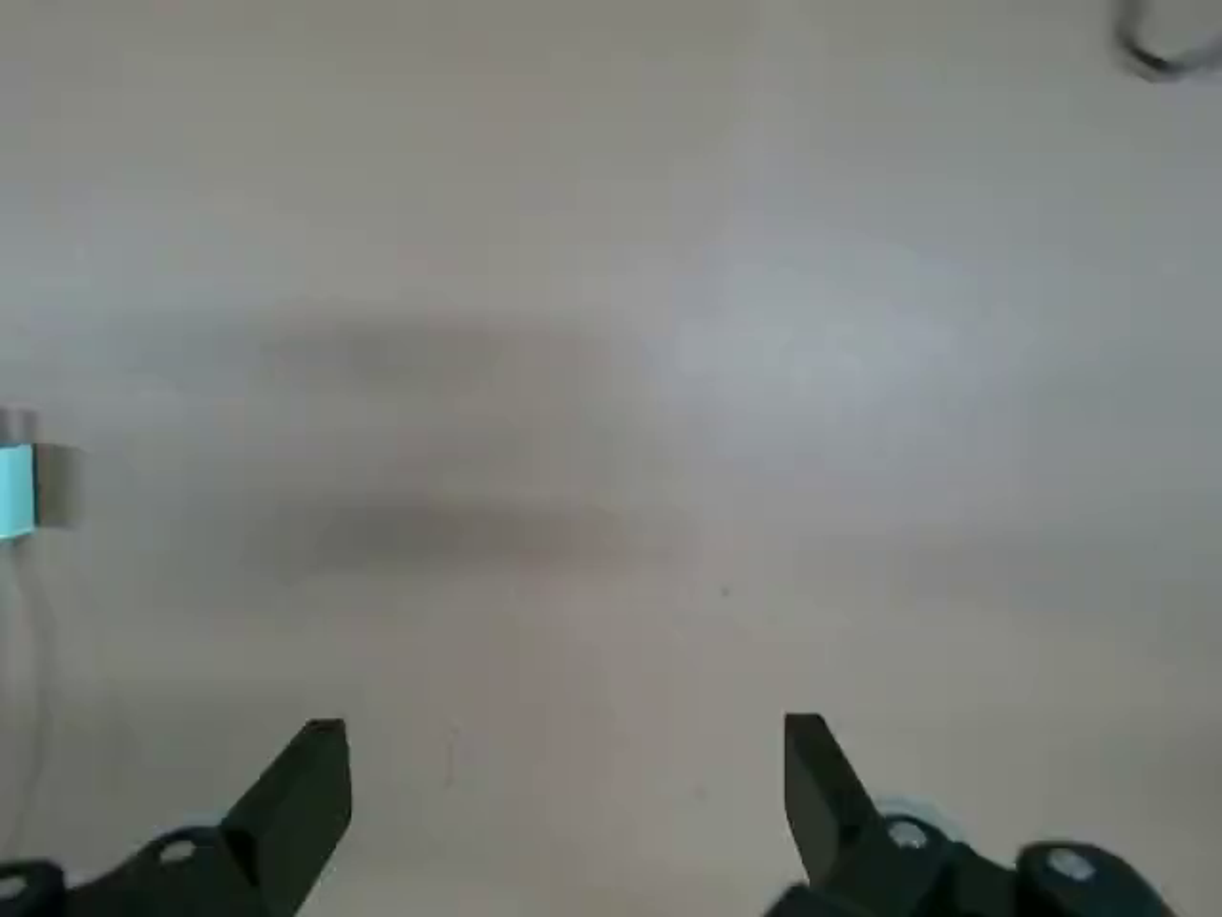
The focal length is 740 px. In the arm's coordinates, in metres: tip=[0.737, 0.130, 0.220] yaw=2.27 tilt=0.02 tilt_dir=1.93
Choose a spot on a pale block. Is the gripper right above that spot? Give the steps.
Pale block: pixel (18, 490)
Where the gripper would land: (589, 521)
Error right in the picture: about -0.266 m
Error up in the picture: about 0.020 m
Picture right, in the arm's axes = (cos(yaw), sin(yaw)) = (cos(2.27), sin(2.27)) = (-0.644, 0.765)
Picture up, in the arm's axes = (-sin(yaw), cos(yaw)) = (-0.765, -0.644)
Move = error right * picture right + error up * picture up = -0.266 * (-0.644, 0.765) + 0.020 * (-0.765, -0.644) = (0.156, -0.216) m
Goal = tip + move = (0.737, 0.130) + (0.156, -0.216) = (0.893, -0.086) m
Distance to move = sqrt(0.156^2 + (-0.216)^2) = 0.266 m
Lined up (within 0.02 m)? 0.266 >= 0.02, so no
